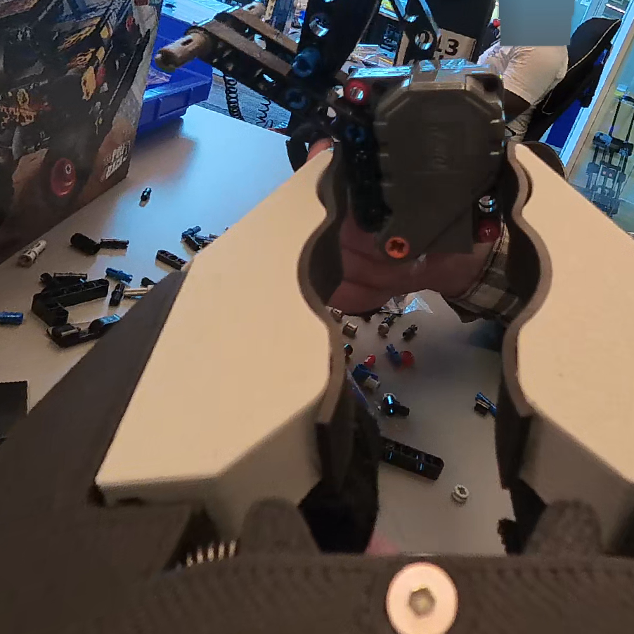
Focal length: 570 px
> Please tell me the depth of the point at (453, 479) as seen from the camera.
299 millimeters
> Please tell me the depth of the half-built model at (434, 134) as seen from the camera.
121 millimeters
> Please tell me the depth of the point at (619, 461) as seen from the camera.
63 millimeters
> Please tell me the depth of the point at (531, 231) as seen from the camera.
95 millimeters
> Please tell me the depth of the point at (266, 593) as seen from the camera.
57 millimeters
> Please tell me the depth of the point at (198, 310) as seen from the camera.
91 millimeters
